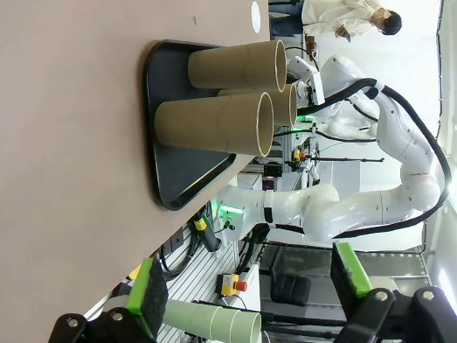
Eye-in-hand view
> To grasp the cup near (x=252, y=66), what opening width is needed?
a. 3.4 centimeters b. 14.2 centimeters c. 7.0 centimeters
c
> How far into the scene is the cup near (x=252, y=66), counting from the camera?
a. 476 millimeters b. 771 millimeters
a
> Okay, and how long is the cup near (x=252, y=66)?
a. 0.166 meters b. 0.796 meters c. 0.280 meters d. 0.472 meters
a
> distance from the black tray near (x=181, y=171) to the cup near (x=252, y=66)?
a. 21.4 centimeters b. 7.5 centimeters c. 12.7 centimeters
a
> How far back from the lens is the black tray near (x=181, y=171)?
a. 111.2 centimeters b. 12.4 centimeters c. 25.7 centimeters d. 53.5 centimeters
d
